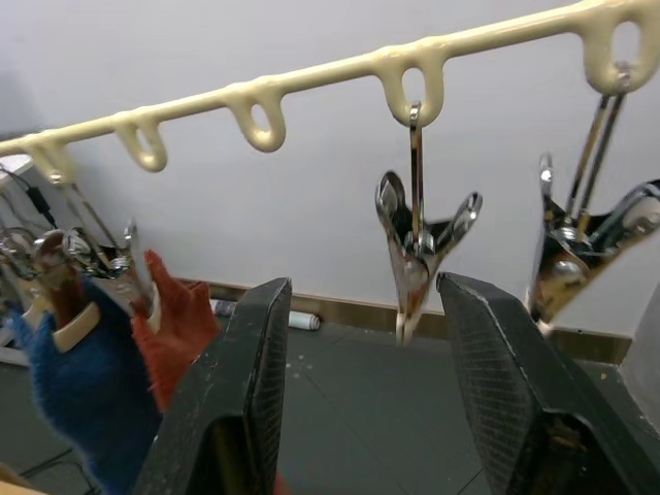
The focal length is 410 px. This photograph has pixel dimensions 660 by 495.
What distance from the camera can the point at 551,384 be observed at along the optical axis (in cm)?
6.1

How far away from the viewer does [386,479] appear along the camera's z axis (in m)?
0.858

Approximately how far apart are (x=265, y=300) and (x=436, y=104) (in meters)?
0.086

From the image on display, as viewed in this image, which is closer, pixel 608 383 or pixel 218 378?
pixel 218 378

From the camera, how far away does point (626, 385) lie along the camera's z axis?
921 millimetres

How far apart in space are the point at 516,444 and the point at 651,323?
1.017m

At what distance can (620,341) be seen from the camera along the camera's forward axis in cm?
92.5

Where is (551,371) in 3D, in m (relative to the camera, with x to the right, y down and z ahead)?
(0.035, 0.020, 0.063)

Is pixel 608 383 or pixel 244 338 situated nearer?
pixel 244 338

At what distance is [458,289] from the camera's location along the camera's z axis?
94 mm

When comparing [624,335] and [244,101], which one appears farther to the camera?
[624,335]

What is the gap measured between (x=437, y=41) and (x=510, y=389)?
0.097m

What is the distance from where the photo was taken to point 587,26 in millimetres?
107

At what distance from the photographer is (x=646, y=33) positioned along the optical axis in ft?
0.368

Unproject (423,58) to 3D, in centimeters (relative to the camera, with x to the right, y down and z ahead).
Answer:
(2.8, -5.6, 11.9)

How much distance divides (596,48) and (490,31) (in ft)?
0.100

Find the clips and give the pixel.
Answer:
(418, 248)

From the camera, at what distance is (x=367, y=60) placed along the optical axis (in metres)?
0.125
